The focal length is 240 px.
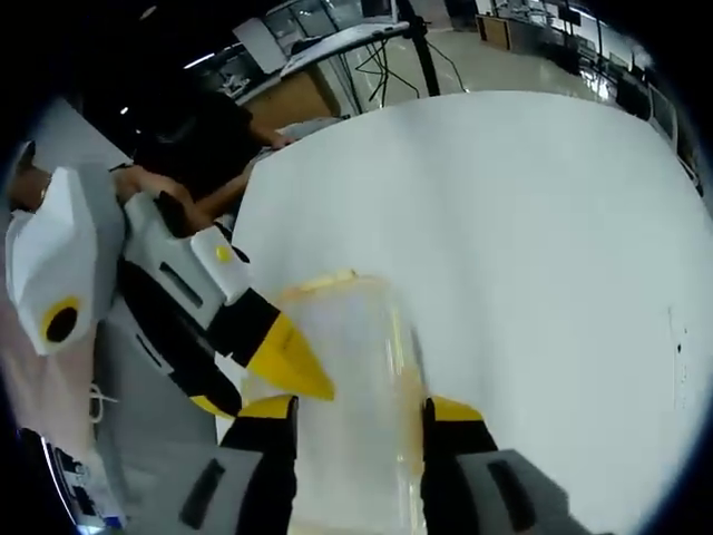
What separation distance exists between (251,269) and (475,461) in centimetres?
29.9

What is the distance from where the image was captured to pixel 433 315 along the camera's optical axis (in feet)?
0.59

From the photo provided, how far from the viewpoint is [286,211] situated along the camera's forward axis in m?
0.30

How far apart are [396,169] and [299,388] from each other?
0.25 metres

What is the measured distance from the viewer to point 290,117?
136.3 cm

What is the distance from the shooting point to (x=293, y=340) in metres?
0.10

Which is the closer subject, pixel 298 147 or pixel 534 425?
pixel 534 425

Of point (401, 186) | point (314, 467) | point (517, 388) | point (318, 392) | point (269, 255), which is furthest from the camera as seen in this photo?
point (269, 255)

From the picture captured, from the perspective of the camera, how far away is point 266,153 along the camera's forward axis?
69.4cm

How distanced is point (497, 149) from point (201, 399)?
1.240ft

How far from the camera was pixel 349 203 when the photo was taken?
0.26 metres

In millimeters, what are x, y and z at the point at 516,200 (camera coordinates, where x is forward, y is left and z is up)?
(187, -160, 85)

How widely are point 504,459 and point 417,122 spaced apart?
38.0 centimetres

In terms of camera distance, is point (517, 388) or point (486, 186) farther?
point (486, 186)

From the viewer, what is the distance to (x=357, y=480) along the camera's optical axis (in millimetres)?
147

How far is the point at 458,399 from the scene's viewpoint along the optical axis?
0.15 metres

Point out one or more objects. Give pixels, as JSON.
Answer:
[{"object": "container", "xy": [352, 368]}]

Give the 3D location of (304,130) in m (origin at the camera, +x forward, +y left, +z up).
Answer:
(0.747, 0.207, 0.591)
